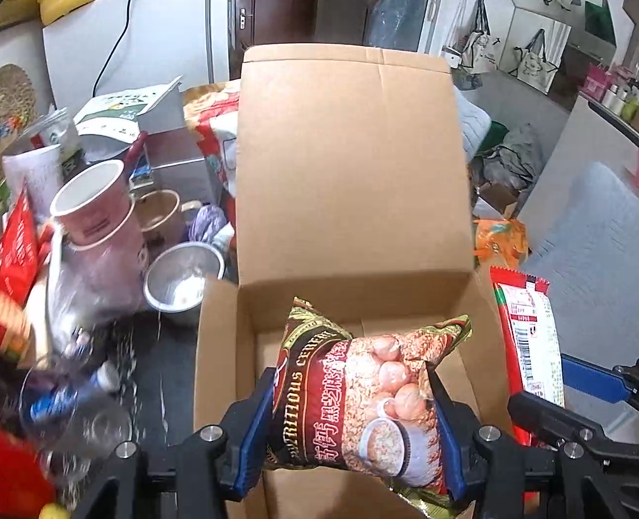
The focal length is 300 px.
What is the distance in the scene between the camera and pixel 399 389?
82 millimetres

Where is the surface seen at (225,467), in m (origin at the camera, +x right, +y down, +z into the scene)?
(-0.025, 0.051, 0.061)

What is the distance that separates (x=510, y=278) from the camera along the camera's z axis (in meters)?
0.145

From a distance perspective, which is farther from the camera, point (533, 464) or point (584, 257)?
point (584, 257)

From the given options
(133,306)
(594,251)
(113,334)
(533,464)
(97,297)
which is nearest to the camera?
(533,464)

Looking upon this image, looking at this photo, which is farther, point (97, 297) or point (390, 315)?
point (390, 315)

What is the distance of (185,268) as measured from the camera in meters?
0.348

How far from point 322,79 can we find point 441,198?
0.166 metres

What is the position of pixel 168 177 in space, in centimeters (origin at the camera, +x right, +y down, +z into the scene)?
(-21.4, -12.0, 37.9)

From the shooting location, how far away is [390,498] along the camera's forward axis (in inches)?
8.04

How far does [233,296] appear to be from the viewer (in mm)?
242

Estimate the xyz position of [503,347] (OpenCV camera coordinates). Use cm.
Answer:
(16.8, 7.7, 23.1)

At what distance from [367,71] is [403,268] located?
0.208 m

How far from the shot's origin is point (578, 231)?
1.263 feet

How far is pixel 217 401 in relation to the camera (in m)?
0.174

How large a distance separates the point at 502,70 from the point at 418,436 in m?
2.233

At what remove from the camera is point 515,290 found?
0.142 metres

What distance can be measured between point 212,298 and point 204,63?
27.95 inches

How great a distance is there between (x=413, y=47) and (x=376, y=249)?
1.696 metres

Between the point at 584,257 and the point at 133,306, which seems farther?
the point at 584,257

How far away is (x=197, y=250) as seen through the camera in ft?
1.122

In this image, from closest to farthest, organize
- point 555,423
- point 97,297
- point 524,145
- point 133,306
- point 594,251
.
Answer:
point 555,423 → point 97,297 → point 133,306 → point 594,251 → point 524,145

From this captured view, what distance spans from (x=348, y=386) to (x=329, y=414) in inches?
0.42
